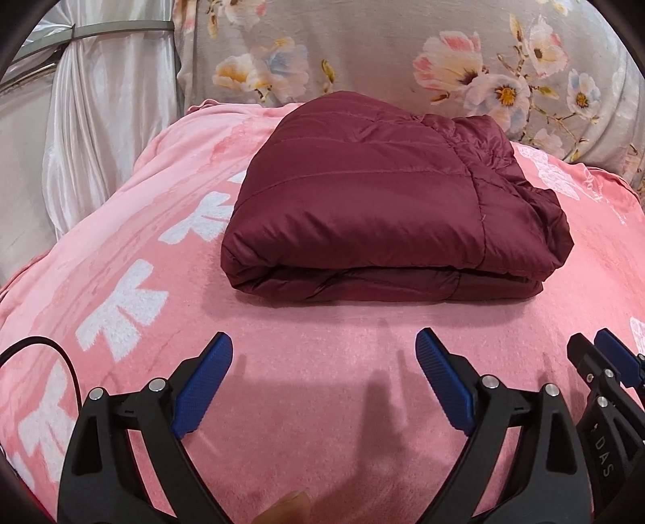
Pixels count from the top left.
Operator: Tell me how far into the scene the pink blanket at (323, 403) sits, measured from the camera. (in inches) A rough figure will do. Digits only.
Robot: 5
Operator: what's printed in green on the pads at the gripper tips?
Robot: there's no green print visible there, and the pads are plain blue.
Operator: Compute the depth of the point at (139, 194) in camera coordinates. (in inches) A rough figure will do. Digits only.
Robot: 14
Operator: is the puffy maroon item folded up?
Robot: yes, it's folded into a bundle.
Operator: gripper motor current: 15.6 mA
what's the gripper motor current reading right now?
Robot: it's 15.6 mA
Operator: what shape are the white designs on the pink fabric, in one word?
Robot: bows
